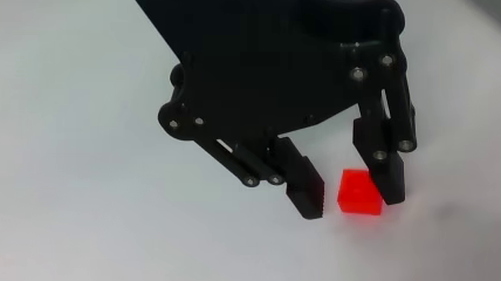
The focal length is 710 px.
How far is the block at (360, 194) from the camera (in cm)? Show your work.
Real size ~ 1.8 cm
Edges: (358, 215), (363, 169)
Apparent size = sqrt((363 - 358)**2 + (215 - 169)**2) = 46 px
Distance = focal length * real size / apparent size = 710 * 1.8 / 46 = 27.8 cm
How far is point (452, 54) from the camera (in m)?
0.32
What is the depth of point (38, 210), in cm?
36.5
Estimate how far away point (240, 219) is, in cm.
31.0
